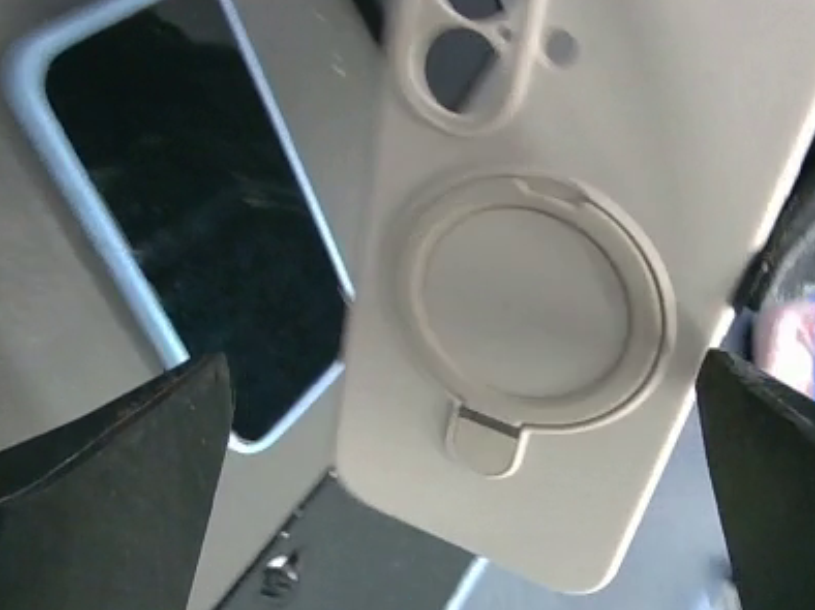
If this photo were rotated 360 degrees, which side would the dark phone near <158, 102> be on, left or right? left
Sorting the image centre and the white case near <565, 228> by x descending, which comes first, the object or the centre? the object
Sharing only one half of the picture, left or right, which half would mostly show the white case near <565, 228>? right
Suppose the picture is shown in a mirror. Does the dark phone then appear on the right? yes
